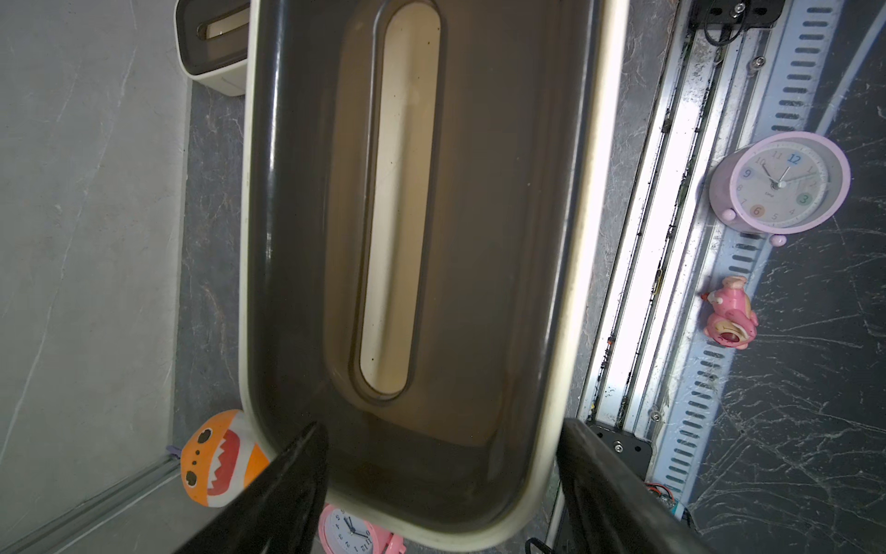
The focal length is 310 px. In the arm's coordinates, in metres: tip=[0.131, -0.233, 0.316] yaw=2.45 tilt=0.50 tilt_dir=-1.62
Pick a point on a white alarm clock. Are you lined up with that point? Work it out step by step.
White alarm clock: at (780, 185)
Going straight down, the gripper lands at: (520, 288)
Gap right in the picture ≈ 0.235 m
Gap up in the picture ≈ 0.102 m
Picture right, in the arm's axes = (cos(yaw), sin(yaw)) = (cos(2.45), sin(2.45)) = (-0.770, 0.638)
Picture up, in the arm's axes = (-sin(yaw), cos(yaw)) = (-0.638, -0.770)
Move = gap right × picture right + gap up × picture up = 0.235 × (-0.770, 0.638) + 0.102 × (-0.638, -0.770) = (-0.246, 0.071) m
Goal = tip + move = (0.131, -0.233) + (-0.246, 0.071) = (-0.115, -0.162) m
Length of the move = √((-0.246)² + 0.071²) = 0.256 m
Lined up (within 0.02 m)? 0.256 ≥ 0.02, so no
